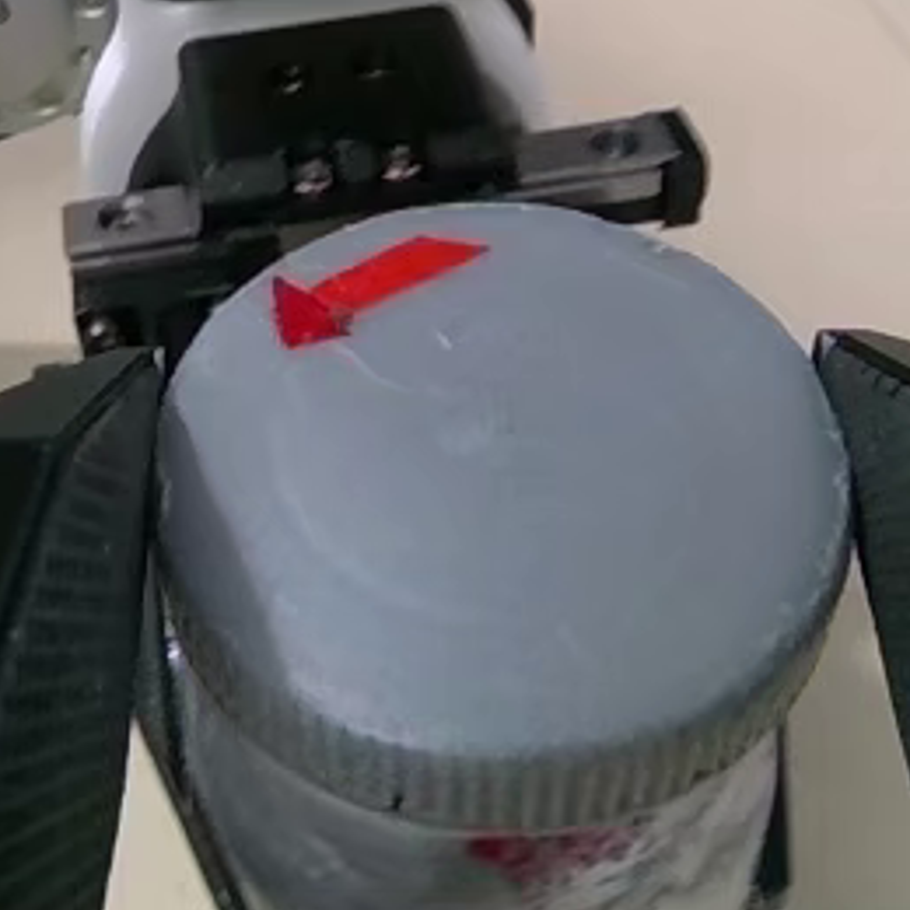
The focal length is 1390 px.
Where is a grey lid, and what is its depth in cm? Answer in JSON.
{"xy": [505, 544], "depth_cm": 8.8}
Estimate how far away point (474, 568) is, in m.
0.086
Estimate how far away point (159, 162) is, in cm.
17.3
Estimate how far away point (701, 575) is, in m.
0.086
